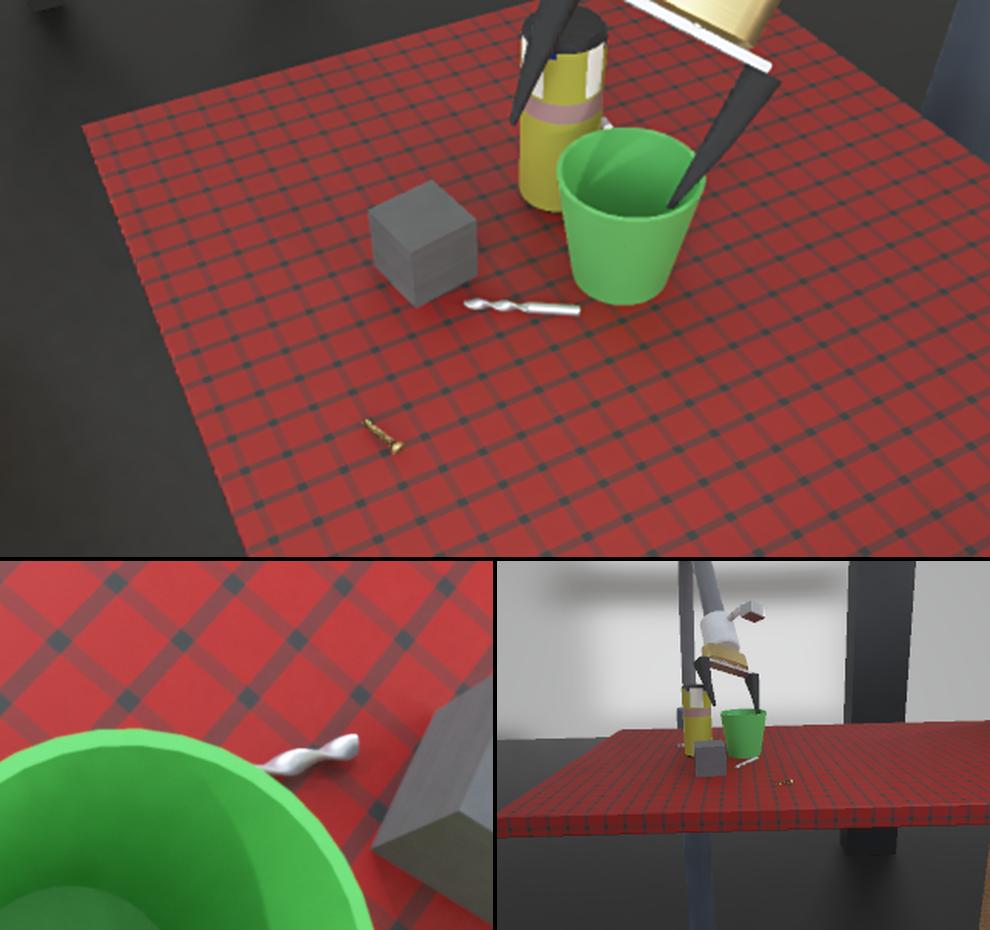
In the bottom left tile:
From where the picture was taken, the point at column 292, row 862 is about 19 cm away.
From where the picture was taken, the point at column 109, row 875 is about 24 cm away.
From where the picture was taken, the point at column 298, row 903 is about 19 cm away.
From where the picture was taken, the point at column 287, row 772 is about 27 cm away.
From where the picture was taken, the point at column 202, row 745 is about 18 cm away.
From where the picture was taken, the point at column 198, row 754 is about 18 cm away.
